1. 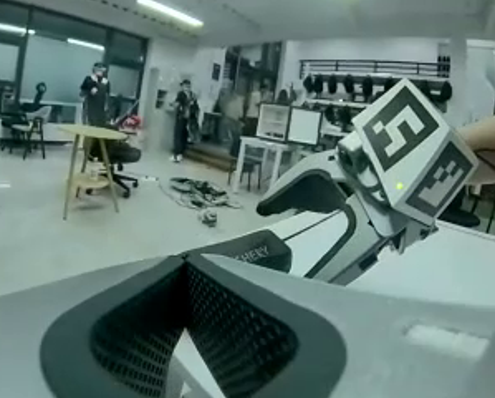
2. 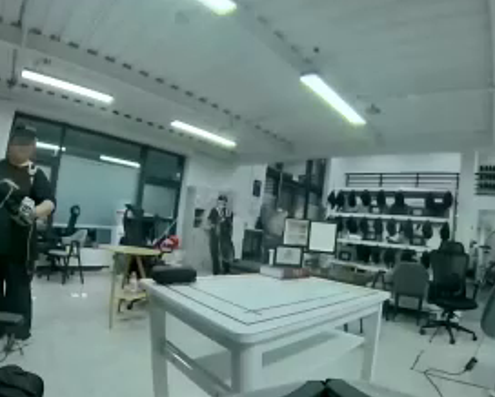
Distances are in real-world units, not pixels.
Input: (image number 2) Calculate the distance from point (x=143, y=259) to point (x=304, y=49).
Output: ~2.69 metres.
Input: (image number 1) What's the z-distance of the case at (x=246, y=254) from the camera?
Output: ~0.27 metres.
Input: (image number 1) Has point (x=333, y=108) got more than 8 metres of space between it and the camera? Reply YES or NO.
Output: NO.
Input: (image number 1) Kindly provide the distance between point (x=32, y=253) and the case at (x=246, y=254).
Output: ~1.64 metres.
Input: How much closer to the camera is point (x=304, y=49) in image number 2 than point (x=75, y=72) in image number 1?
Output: 0.61 metres.
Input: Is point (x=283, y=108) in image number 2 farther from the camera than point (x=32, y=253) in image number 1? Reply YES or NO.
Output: YES.
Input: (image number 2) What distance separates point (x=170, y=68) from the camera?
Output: ~3.51 metres.
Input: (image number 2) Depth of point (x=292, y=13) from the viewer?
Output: ~2.26 metres.
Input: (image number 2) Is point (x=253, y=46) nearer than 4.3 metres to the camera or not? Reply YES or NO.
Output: YES.
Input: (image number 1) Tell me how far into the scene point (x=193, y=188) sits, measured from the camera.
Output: ~2.93 metres.
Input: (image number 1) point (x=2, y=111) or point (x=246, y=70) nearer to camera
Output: Point (x=2, y=111).
